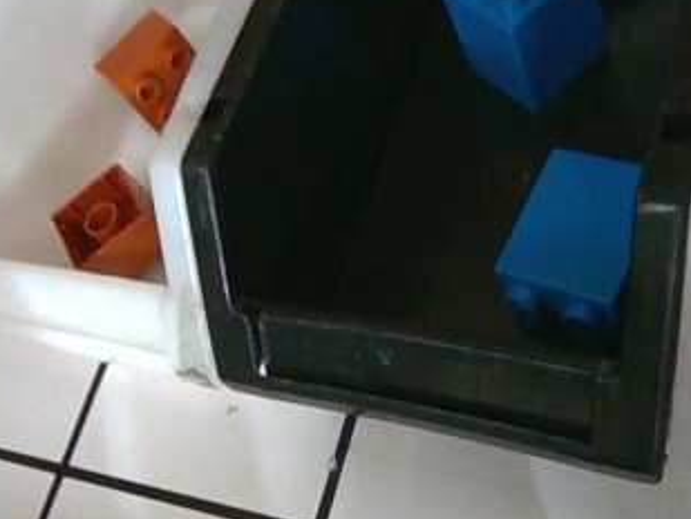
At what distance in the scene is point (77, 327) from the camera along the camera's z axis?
0.27 metres

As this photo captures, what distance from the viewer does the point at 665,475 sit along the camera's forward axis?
0.623 ft

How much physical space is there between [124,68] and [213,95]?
11.0 cm

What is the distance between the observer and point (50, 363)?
12.54 inches

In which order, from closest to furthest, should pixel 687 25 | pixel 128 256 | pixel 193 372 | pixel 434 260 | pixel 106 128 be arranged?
1. pixel 687 25
2. pixel 193 372
3. pixel 434 260
4. pixel 128 256
5. pixel 106 128

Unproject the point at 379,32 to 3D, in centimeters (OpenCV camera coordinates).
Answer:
(1.0, -7.0, 28.3)

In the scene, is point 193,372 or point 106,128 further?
point 106,128

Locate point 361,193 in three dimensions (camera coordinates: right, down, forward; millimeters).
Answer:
(5, -20, 285)

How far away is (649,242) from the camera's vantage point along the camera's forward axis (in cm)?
17.1

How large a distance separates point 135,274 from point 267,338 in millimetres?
85

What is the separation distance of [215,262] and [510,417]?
0.276 ft

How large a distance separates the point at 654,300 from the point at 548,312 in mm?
52

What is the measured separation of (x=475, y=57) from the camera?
287mm

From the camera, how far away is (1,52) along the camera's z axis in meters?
0.31

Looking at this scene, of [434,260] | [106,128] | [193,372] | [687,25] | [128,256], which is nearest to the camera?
[687,25]

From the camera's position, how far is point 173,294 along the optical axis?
0.791 feet

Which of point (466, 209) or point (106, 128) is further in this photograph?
point (106, 128)

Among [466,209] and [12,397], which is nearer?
[466,209]

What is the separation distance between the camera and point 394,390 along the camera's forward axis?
221mm

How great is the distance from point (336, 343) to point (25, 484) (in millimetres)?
141

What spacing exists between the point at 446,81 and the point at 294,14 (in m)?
0.08

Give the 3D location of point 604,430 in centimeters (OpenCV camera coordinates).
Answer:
(5.7, 3.8, 19.2)

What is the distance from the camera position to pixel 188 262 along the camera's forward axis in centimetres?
23.4
